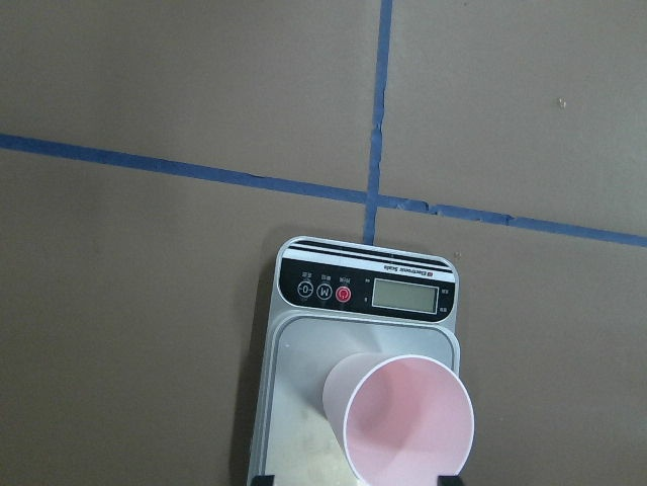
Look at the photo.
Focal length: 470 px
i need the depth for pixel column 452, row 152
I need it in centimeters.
40.6
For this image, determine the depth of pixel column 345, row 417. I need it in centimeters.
24.4
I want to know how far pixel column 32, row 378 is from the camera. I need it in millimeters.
318
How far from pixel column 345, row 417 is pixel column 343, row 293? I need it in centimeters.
12.2
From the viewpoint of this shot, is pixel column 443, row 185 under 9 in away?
no
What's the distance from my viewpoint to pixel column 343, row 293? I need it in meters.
0.354
